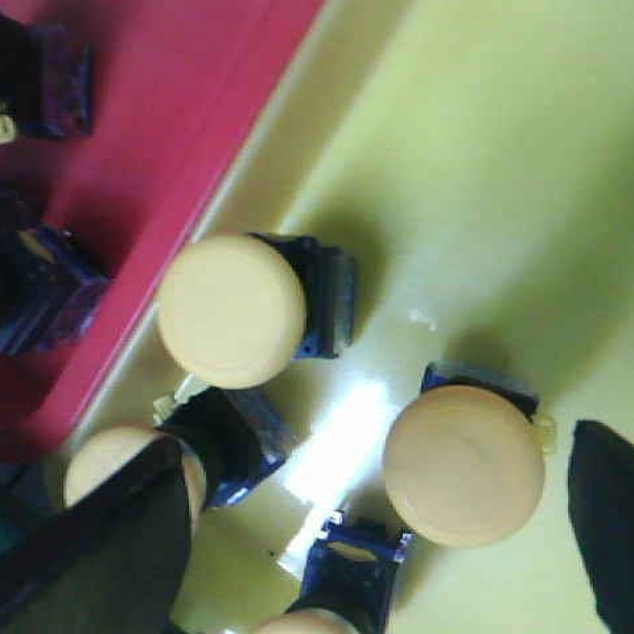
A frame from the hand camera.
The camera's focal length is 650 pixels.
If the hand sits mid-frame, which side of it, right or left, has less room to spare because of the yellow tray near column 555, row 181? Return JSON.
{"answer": "right"}
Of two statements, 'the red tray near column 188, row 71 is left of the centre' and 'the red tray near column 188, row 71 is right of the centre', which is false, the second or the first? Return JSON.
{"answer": "the second"}
